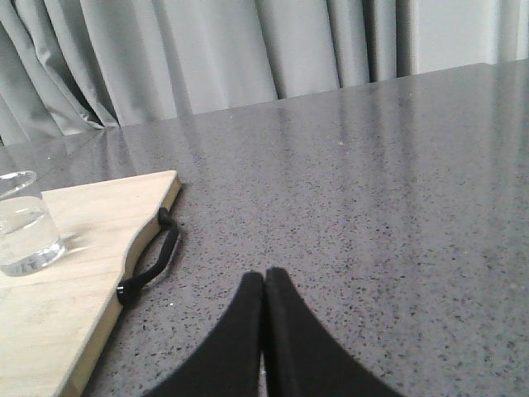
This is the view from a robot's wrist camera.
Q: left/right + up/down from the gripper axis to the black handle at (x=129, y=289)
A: left: 0.087m and down: 0.078m
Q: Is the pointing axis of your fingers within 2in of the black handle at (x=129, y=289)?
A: no
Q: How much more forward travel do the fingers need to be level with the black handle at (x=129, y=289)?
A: 0.122m
